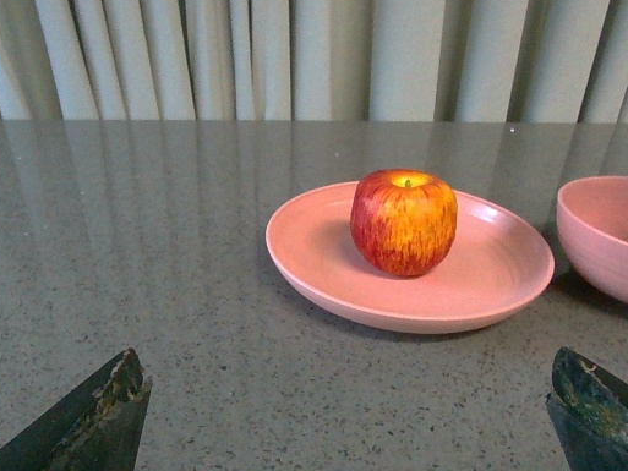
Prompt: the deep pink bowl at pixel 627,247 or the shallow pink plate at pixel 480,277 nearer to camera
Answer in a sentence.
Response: Looking at the deep pink bowl at pixel 627,247 and the shallow pink plate at pixel 480,277, what sits nearer the lens is the deep pink bowl.

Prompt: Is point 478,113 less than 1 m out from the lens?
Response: yes

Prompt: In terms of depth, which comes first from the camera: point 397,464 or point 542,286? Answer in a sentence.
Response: For point 397,464 versus point 542,286, closer to the camera is point 397,464.

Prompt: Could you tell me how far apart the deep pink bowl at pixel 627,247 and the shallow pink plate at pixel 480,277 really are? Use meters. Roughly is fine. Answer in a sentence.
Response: The distance separating the deep pink bowl at pixel 627,247 and the shallow pink plate at pixel 480,277 is roughly 0.09 m.

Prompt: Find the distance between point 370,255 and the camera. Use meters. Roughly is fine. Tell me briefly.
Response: Point 370,255 sits 0.33 m from the camera.

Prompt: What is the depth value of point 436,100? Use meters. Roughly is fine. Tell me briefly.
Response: The distance between the lens and point 436,100 is 0.74 m.

